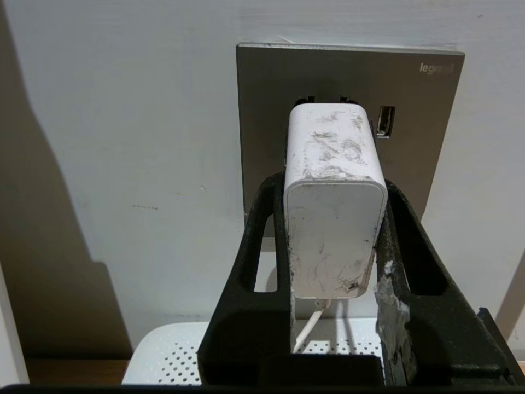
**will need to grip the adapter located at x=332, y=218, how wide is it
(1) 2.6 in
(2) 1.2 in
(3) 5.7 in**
2

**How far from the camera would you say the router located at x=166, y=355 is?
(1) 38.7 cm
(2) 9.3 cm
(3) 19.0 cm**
3

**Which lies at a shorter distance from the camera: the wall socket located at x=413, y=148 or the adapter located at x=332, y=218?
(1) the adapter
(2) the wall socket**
1

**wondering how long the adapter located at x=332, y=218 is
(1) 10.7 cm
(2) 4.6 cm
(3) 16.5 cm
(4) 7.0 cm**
4

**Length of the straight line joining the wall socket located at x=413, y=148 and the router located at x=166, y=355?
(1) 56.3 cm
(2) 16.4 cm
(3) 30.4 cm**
2

